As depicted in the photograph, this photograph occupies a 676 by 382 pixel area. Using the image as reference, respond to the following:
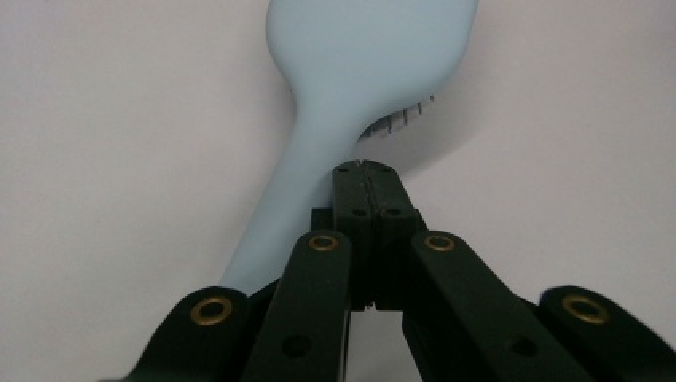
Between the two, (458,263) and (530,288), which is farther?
(530,288)

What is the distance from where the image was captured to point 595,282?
0.398ft

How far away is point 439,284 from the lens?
0.199 feet

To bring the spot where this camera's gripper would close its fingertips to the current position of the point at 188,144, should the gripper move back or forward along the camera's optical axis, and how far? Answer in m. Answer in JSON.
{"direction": "forward", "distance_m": 0.023}

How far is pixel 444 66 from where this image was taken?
11.4cm

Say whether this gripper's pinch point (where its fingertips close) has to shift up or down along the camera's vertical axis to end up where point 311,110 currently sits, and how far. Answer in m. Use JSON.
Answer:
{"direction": "up", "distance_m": 0.032}

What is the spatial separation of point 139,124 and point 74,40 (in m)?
0.058

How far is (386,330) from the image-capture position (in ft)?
0.367

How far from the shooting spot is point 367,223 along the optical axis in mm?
75

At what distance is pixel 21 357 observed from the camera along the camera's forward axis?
0.104 meters

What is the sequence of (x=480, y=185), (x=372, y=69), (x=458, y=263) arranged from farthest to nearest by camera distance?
(x=480, y=185) > (x=372, y=69) > (x=458, y=263)

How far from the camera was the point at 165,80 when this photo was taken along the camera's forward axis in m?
0.146

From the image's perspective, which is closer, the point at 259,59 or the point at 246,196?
the point at 246,196

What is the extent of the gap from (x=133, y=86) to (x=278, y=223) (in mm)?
103

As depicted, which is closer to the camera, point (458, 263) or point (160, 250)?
point (458, 263)

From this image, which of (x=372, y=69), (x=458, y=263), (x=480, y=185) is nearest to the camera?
(x=458, y=263)

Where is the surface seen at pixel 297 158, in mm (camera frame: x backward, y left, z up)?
(-96, 11, 9)

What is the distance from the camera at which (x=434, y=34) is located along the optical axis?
0.377 ft

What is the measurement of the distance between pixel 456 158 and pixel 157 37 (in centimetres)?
14.2

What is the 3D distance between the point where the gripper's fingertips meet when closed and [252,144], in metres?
0.056

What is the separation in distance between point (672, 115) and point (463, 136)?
9.6cm

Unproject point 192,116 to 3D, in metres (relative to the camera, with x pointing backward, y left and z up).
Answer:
(-0.140, 0.059, 0.030)

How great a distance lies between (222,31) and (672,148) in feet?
0.663

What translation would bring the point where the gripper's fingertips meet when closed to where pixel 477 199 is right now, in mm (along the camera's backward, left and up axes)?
(-19, -43, 3)

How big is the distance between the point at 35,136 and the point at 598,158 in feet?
0.740

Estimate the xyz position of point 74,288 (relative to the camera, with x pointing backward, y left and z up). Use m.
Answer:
(-0.112, 0.086, -0.032)

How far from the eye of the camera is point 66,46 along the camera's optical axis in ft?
0.495
